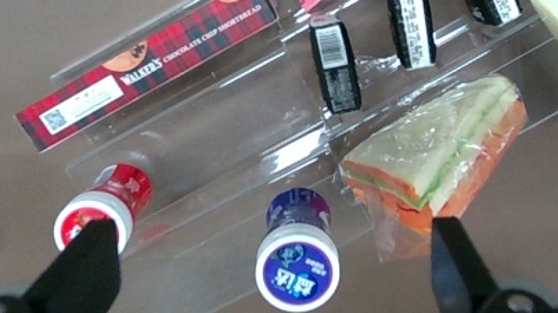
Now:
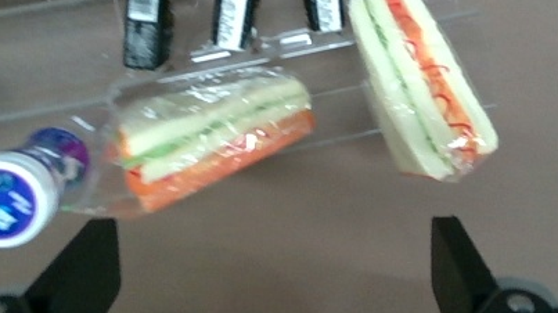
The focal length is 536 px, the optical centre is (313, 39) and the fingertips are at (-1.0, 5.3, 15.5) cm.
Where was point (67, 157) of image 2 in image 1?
[318, 212]
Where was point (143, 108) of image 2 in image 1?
[386, 148]
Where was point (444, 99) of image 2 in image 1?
out of view
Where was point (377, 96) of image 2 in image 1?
out of view
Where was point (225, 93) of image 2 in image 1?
[451, 110]
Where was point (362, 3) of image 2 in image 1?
out of view
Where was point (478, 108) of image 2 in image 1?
out of view
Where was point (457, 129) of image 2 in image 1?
out of view
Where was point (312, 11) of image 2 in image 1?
[489, 7]
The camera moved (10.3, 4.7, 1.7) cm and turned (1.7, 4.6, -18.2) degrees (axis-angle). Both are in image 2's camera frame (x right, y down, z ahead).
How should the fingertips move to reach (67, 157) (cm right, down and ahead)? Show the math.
In image 1: (318, 212)
Lens distortion: small
Corrected for the turn = (318, 212) rotated by (-1.7, -4.6, 18.2) degrees = (218, 217)
Shift in x = 218 - 67 = 151 px
Pixels from centre = 218 - 313 = -95 px
Depth = (focal length * move right - pixels from centre * move ahead) / shift = (536 * 10.3 - (-95) * 1.7) / 151 = (5520.8 - (-161.5)) / 151 = 5682.3 / 151 = 37.6 cm
Right of the camera = (x - centre x) * depth / focal length = (67 - 313) * 37.6 / 536 = -17.3 cm
Down from the camera = (y - centre y) * depth / focal length = (157 - 39) * 37.6 / 536 = 8.3 cm
From the fingertips = (right, down, depth) - fingertips = (-17.3, 8.3, 37.6) - (-1.0, 5.3, 15.5) = (-16.3, 3.0, 22.1) cm
Between the fingers? no
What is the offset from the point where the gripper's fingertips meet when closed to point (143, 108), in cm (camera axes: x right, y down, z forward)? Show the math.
In image 1: (386, 148)
Lens distortion: small
Corrected for the turn = (386, 148) rotated by (-1.7, -4.6, 18.2) degrees = (303, 174)
Shift in x = 303 - 143 = 160 px
Pixels from centre = 303 - 313 = -10 px
Depth = (focal length * move right - pixels from centre * move ahead) / shift = (536 * 10.3 - (-10) * 1.7) / 160 = (5520.8 - (-17)) / 160 = 5537.8 / 160 = 34.6 cm
Right of the camera = (x - centre x) * depth / focal length = (143 - 313) * 34.6 / 536 = -11.0 cm
Down from the camera = (y - centre y) * depth / focal length = (108 - 39) * 34.6 / 536 = 4.5 cm
From the fingertips = (right, down, depth) - fingertips = (-11.0, 4.5, 34.6) - (-1.0, 5.3, 15.5) = (-10.0, -0.8, 19.1) cm
Between the fingers? no
